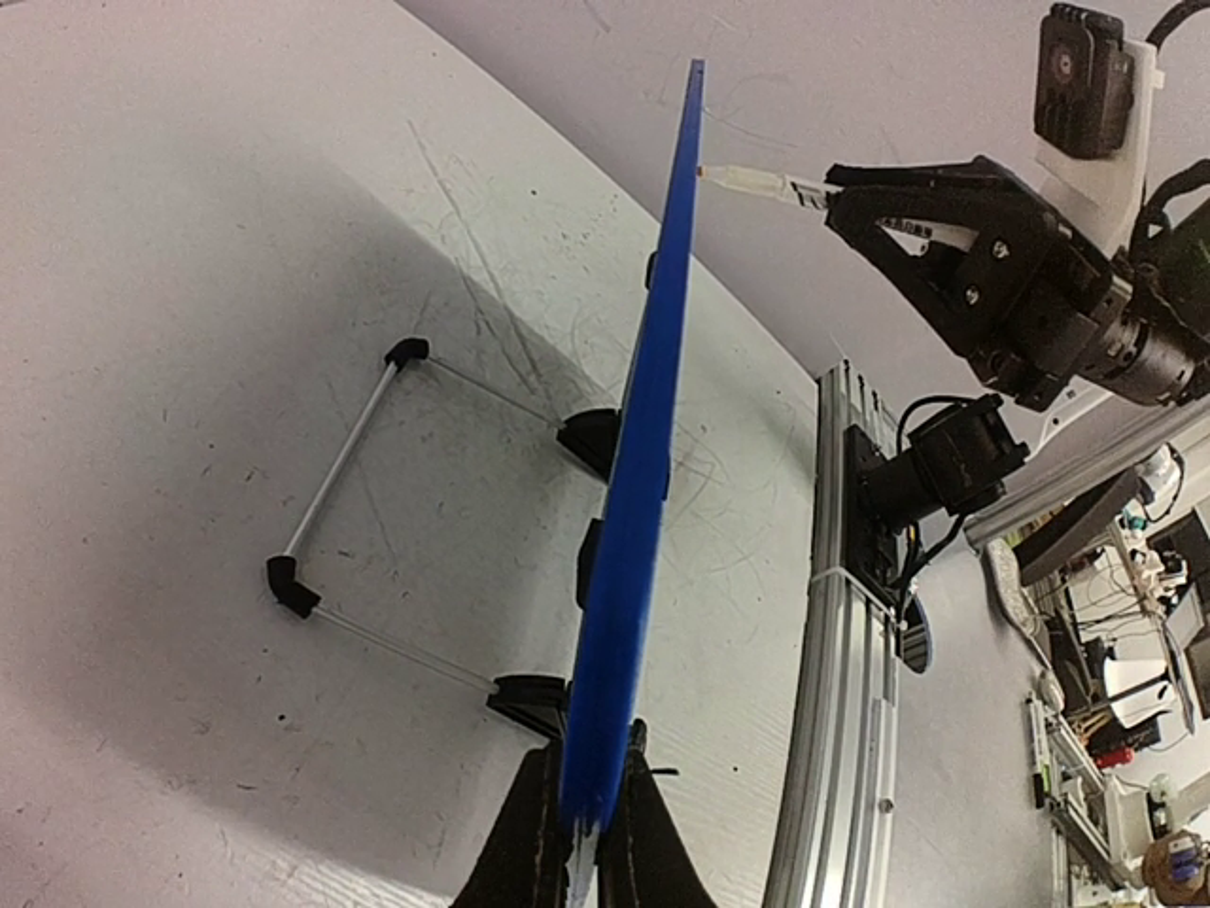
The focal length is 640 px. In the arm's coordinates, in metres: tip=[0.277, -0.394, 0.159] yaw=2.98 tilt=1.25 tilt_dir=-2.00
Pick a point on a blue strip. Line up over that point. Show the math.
Blue strip: at (611, 634)
Where the gripper would land: (322, 819)
Gap right in the picture ≈ -0.026 m (as if seen from straight overhead; perspective puts the point's pixel right of the landing spot)
Gap up in the picture ≈ 0.004 m
Picture right, in the arm's axes = (cos(yaw), sin(yaw)) = (cos(2.98), sin(2.98)) = (-0.987, 0.161)
Picture up, in the arm's axes = (-sin(yaw), cos(yaw)) = (-0.161, -0.987)
Move = gap right × picture right + gap up × picture up = -0.026 × (-0.987, 0.161) + 0.004 × (-0.161, -0.987) = (0.025, -0.008) m
Target = tip + move = (0.277, -0.394) + (0.025, -0.008) = (0.302, -0.402) m
Length of the move = √(0.025² + (-0.008)²) = 0.026 m
Lined up to begin with (within 0.02 m)? 0.026 ≥ 0.02, so no
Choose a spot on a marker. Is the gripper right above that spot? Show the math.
Marker: at (749, 180)
Where the gripper would land: (322, 819)
Gap right in the picture ≈ 0.040 m
Gap up in the picture ≈ 0.182 m
Picture right, in the arm's axes = (cos(yaw), sin(yaw)) = (cos(2.98), sin(2.98)) = (-0.987, 0.161)
Picture up, in the arm's axes = (-sin(yaw), cos(yaw)) = (-0.161, -0.987)
Move = gap right × picture right + gap up × picture up = 0.040 × (-0.987, 0.161) + 0.182 × (-0.161, -0.987) = (-0.069, -0.173) m
Target = tip + move = (0.277, -0.394) + (-0.069, -0.173) = (0.208, -0.567) m
Length of the move = √((-0.069)² + (-0.173)²) = 0.186 m
Lined up (within 0.02 m)? 0.186 ≥ 0.02, so no
